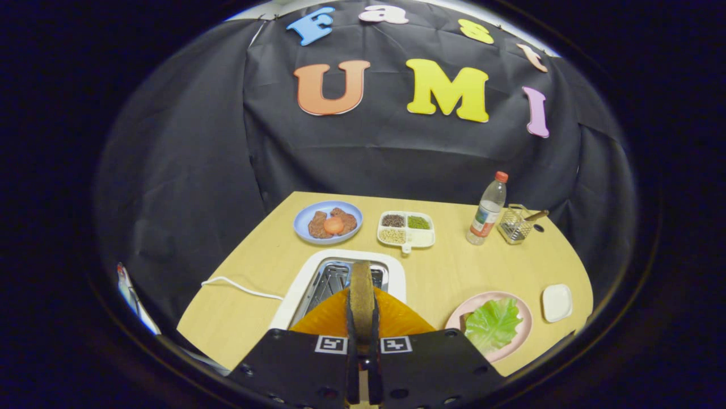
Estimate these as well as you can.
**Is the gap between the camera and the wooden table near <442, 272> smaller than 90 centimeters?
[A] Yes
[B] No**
A

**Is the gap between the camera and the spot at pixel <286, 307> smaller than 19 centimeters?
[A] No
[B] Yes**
B

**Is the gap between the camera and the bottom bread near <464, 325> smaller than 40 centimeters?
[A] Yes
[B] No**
A

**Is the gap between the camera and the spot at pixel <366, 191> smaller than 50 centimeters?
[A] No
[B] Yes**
A

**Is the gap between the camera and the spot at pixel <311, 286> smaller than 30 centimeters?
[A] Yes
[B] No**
A

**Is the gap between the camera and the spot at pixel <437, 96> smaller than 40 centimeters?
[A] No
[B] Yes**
A

